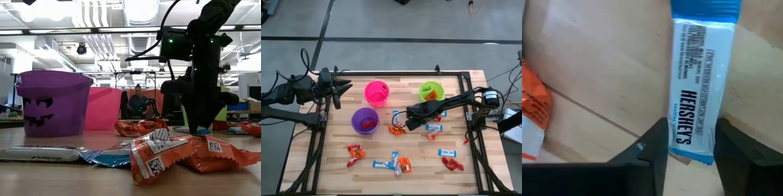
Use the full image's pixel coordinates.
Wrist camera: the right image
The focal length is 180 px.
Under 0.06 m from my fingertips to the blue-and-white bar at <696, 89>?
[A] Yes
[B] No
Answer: A
